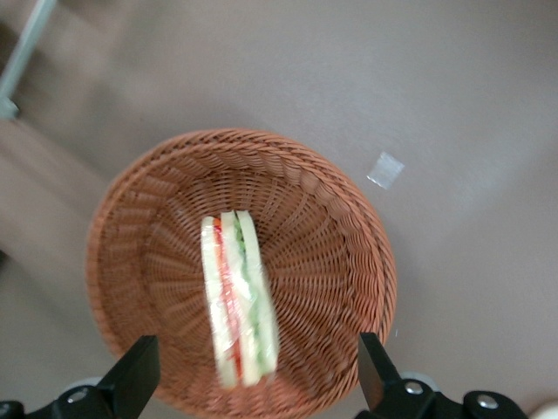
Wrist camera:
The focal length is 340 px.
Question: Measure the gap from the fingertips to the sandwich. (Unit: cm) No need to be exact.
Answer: 11 cm.

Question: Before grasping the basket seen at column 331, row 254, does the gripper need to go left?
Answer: No.

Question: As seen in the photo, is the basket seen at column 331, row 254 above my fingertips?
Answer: Yes.

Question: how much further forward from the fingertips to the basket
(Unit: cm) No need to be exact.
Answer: 17 cm.

